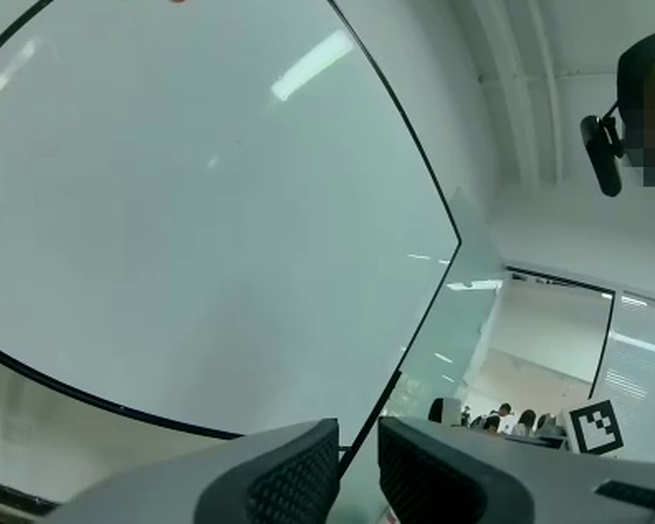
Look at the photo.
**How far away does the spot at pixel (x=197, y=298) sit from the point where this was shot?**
38.8 cm

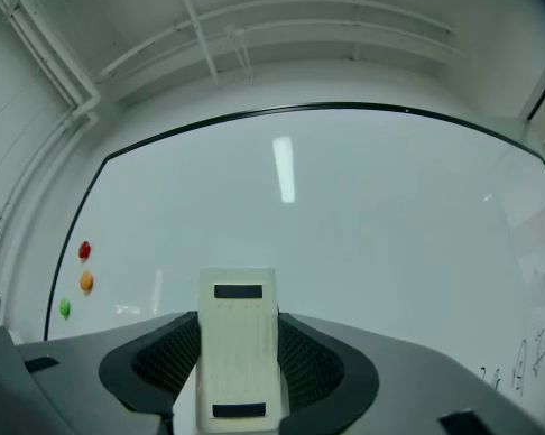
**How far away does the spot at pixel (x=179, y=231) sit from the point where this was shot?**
16.6 cm

